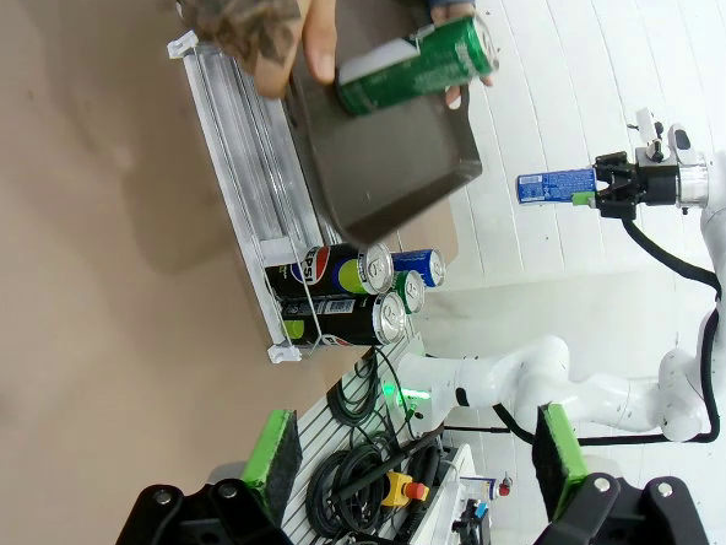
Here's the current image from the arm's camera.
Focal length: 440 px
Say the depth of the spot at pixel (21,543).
22.6 centimeters
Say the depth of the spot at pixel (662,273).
163.7 centimeters
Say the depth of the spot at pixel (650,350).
172.6 centimeters
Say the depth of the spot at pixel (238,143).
47.6 centimeters
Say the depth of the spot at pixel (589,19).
147.2 centimeters
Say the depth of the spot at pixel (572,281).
184.1 centimeters
